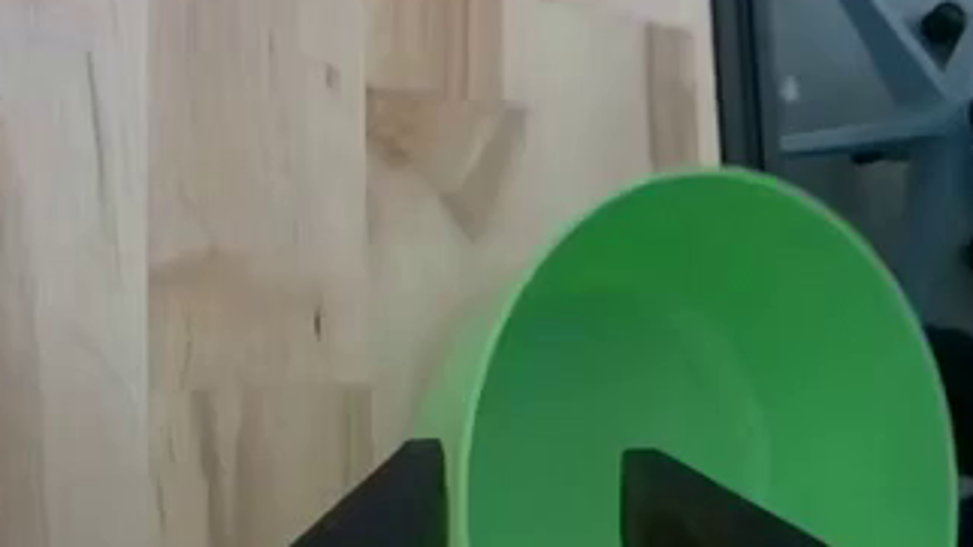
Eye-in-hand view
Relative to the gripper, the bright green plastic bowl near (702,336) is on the right.
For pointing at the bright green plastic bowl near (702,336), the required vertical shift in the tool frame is down.
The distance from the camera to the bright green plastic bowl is 0.217m.
